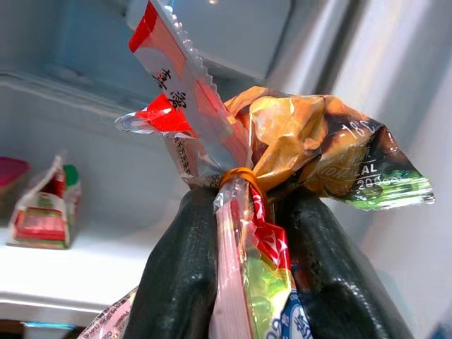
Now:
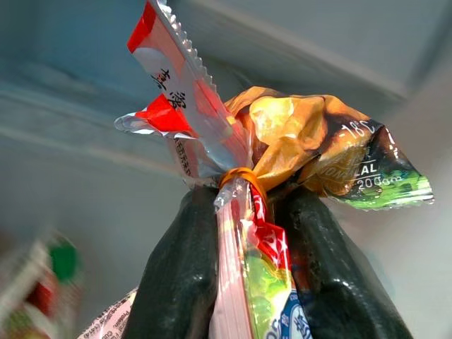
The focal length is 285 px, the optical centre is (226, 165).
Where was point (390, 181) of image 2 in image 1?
moved
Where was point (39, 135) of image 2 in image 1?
[57, 109]
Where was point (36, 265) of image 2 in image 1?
[54, 167]
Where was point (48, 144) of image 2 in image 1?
[63, 115]
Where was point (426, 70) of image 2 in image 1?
[275, 64]
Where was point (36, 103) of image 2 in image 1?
[56, 89]
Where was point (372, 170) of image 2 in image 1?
moved
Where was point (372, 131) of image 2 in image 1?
on the gripper
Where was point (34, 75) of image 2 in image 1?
[56, 74]
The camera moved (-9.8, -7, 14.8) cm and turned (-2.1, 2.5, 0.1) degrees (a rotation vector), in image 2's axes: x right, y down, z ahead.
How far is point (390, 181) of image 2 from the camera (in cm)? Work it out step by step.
In image 1: it moved, so can't triangulate
Depth by eye ≈ 8.1 cm
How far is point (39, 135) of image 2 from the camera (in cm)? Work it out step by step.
In image 1: (57, 109)
Lens distortion: small
Without the rotation = (57, 109) rotated by (2.1, -2.5, -0.1) degrees = (38, 97)
Disparity in y = 97 − 135 = -38 px
Pixels from centre = 97 − 165 = -68 px
Depth = (focal length × move down − pixels from centre × move ahead) / disparity = (285 × (-7) − (-68) × 14.8) / (-38) = (-1995 − (-1006.4)) / (-38) = -988.6 / (-38) = 26.0 cm
